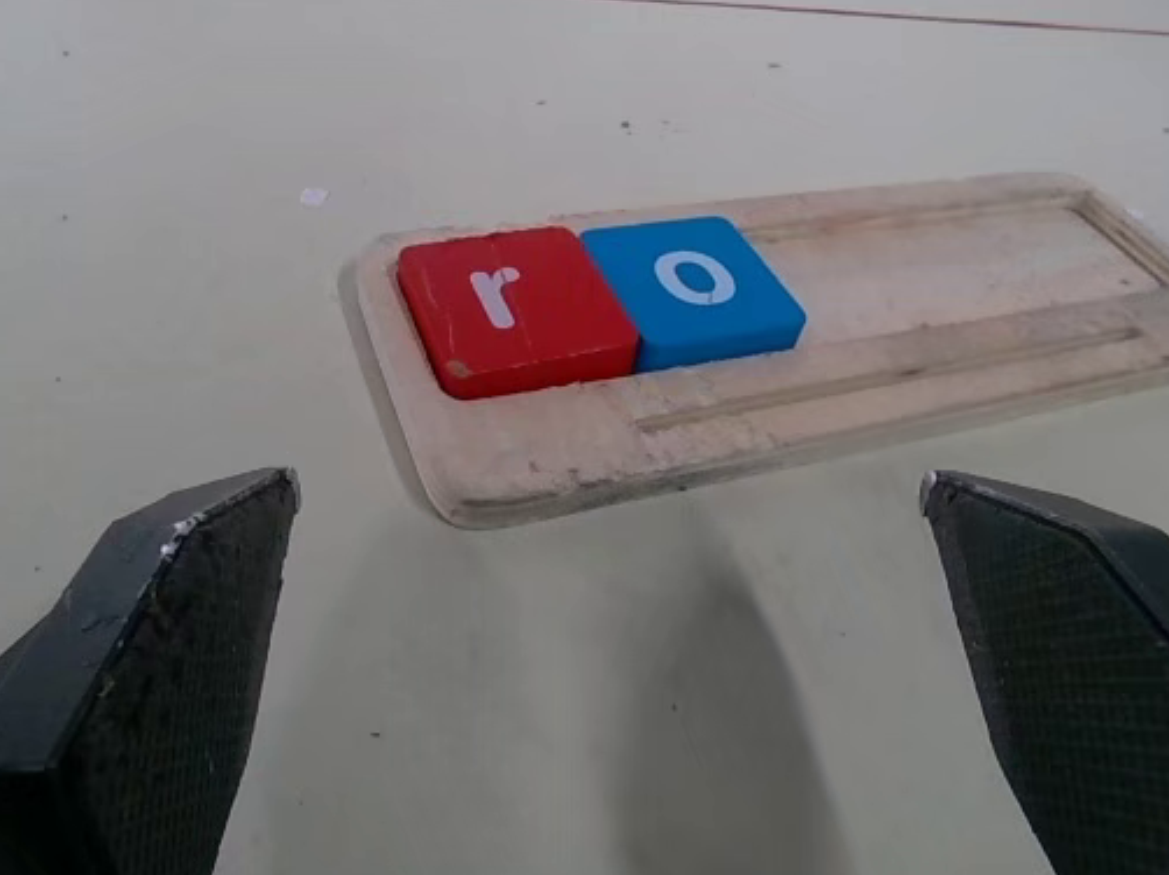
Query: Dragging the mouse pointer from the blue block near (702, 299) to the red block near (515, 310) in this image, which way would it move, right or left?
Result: left
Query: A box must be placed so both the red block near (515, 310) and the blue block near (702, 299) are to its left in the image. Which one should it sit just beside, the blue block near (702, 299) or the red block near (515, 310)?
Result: the blue block
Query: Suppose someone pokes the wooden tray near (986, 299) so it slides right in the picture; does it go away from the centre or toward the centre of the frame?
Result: away from the centre
